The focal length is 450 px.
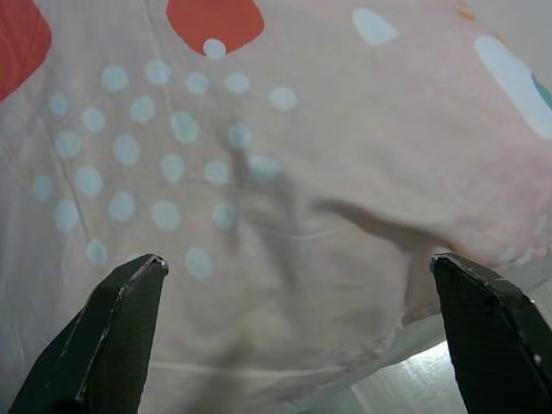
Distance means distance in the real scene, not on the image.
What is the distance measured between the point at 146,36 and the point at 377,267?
14.6 centimetres

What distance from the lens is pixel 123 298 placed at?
83 mm

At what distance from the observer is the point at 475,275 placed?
0.308 ft

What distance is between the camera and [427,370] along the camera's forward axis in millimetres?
673

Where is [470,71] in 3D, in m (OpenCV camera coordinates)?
(0.101, -0.071, 0.238)

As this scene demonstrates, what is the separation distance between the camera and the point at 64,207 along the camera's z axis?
0.185 metres

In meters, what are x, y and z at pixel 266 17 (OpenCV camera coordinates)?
(-0.004, -0.088, 0.212)

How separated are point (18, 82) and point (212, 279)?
0.133 m

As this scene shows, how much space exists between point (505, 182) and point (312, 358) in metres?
0.126

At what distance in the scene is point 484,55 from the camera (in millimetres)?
249

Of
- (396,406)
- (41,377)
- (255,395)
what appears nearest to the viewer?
(41,377)

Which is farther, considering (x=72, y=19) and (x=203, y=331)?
(x=72, y=19)

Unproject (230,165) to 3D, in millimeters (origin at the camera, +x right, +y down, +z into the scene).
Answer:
(-19, -17, 189)

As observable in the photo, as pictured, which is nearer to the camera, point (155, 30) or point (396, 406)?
point (155, 30)

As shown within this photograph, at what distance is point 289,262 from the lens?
180mm

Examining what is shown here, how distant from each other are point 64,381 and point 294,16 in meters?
0.191

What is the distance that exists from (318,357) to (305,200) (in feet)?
0.205

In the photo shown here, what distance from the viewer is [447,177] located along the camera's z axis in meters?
0.205

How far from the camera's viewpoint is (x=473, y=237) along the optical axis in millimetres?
201

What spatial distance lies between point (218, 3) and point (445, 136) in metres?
0.123

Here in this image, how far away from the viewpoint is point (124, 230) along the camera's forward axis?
18.1 cm

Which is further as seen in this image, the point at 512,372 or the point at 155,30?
the point at 155,30

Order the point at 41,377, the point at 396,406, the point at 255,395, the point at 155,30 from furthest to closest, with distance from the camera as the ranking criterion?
the point at 396,406
the point at 155,30
the point at 255,395
the point at 41,377
